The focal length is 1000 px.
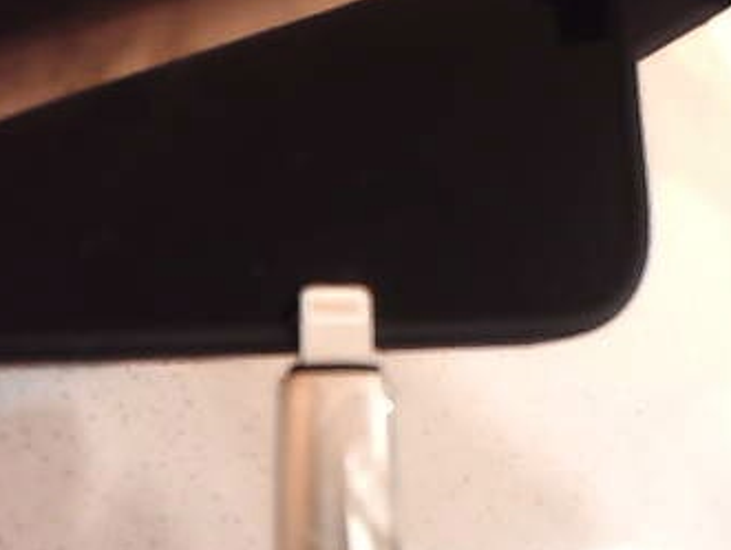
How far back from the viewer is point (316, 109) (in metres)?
0.10

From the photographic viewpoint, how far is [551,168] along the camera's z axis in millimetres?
106

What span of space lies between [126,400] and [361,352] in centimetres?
12.0

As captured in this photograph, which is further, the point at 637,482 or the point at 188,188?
the point at 637,482

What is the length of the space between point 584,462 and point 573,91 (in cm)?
20.0

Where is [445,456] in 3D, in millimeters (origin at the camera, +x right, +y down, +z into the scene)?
(20, 46, 253)

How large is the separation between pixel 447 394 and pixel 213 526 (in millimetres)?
82

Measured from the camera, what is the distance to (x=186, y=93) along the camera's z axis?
9.5 centimetres

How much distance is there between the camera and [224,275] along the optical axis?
9.1 centimetres

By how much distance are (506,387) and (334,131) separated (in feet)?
0.63

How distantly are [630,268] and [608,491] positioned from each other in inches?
7.97

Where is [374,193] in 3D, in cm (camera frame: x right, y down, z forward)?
(0.1, -0.8, 9.8)

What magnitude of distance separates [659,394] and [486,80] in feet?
0.82

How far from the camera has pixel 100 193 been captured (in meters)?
0.09

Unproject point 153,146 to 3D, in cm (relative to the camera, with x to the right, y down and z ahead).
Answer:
(-1.9, -1.2, 9.3)

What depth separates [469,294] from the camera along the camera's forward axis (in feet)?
0.32

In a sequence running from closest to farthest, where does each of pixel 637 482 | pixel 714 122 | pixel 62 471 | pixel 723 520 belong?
1. pixel 62 471
2. pixel 637 482
3. pixel 723 520
4. pixel 714 122

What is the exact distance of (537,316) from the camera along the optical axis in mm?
100

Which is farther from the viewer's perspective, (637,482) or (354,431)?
(637,482)

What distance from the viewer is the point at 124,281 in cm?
8.8

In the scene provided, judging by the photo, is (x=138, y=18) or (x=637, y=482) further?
(x=637, y=482)

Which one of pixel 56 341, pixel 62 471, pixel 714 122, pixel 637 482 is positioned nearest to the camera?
pixel 56 341

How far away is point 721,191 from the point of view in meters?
0.43
